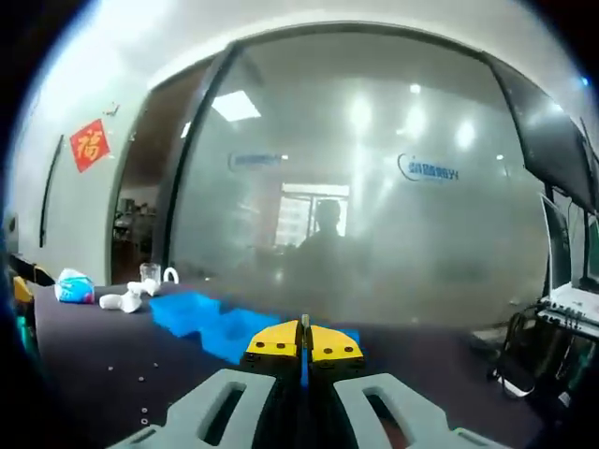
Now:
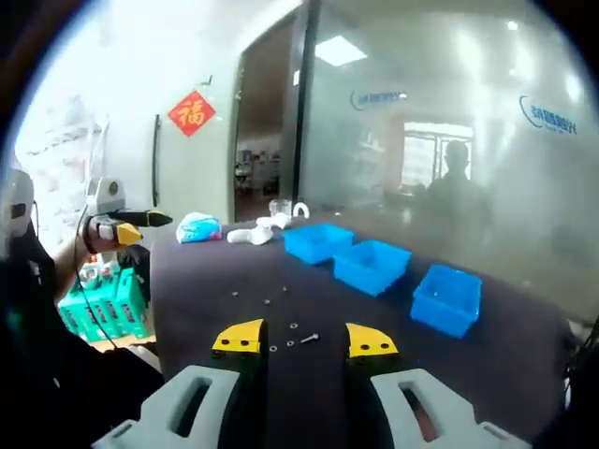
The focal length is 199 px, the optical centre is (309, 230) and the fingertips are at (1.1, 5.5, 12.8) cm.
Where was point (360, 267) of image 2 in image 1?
[227, 337]
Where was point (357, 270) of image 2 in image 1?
[224, 341]
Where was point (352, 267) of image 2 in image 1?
[219, 339]
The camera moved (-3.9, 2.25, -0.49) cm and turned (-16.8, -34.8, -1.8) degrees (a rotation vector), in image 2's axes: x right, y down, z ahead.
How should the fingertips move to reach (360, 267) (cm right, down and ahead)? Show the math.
Same point in image 1: (227, 337)
Lens distortion: too large to triangulate
Depth by eye ≈ 35.7 cm
Right of the camera ≈ 9.5 cm
Down from the camera ≈ 6.7 cm
Offset = (right, down, depth) − fingertips = (9.5, 6.7, 35.7) − (1.1, 5.5, 12.8) = (8.4, 1.2, 22.9) cm
If I closed now, would that point be between the fingertips? no
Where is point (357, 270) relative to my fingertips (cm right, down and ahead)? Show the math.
Same point in image 1: (224, 341)
Lens distortion: too large to triangulate
Depth by eye ≈ 36.6 cm
Right of the camera ≈ 9.0 cm
Down from the camera ≈ 7.6 cm
Offset = (right, down, depth) − fingertips = (9.0, 7.6, 36.6) − (1.1, 5.5, 12.8) = (7.9, 2.1, 23.8) cm
If I closed now, would that point be between the fingertips? no
